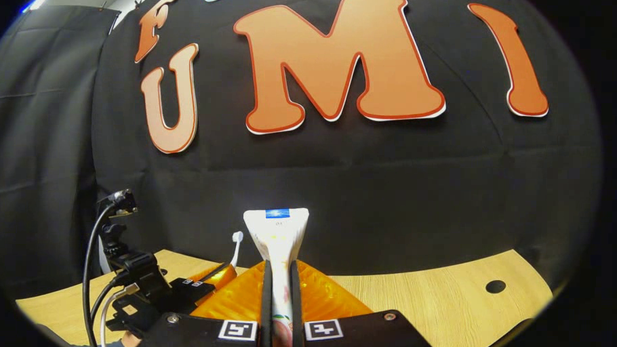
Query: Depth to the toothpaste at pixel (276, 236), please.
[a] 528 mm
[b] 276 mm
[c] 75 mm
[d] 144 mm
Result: d
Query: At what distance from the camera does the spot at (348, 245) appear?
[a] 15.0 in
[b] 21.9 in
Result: a
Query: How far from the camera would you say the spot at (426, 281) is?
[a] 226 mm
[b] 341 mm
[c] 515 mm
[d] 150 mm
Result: b
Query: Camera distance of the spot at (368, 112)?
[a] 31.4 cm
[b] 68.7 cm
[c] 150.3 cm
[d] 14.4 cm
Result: a
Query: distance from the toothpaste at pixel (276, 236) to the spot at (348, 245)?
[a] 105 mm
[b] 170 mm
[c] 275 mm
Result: c
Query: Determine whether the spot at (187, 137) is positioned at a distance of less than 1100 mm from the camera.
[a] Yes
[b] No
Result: a
